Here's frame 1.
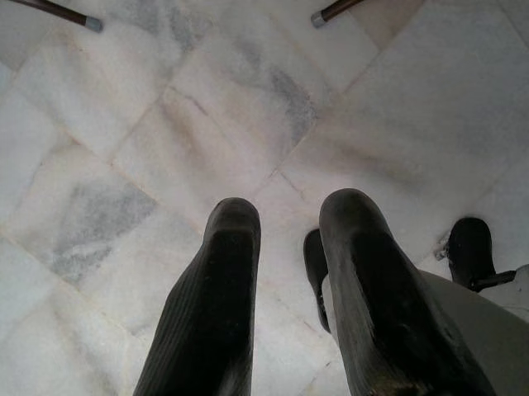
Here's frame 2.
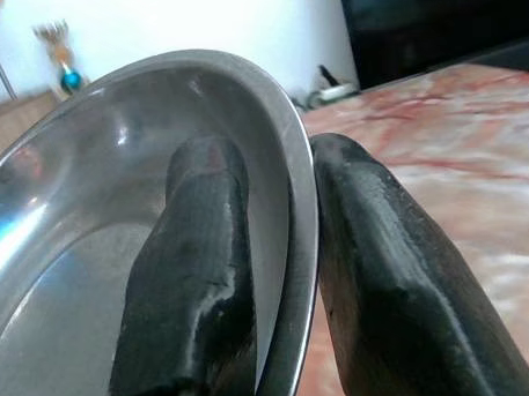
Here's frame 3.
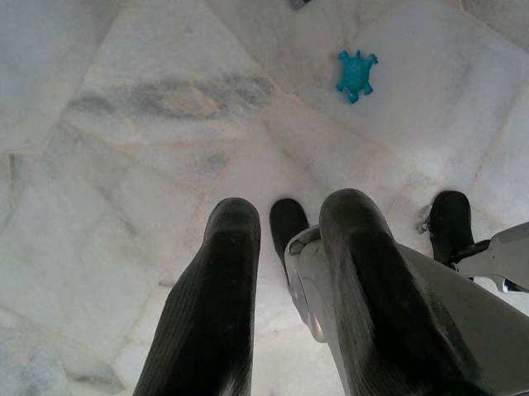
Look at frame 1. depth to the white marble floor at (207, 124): 643mm
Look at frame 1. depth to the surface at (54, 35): 663mm
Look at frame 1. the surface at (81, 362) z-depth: 672mm
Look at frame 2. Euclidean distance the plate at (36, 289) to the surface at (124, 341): 146mm
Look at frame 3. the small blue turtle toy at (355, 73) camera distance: 584mm
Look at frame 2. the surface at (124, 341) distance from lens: 62mm
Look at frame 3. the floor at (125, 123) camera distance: 616mm
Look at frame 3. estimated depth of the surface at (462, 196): 612mm
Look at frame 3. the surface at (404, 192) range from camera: 617mm
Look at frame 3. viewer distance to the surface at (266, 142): 612mm
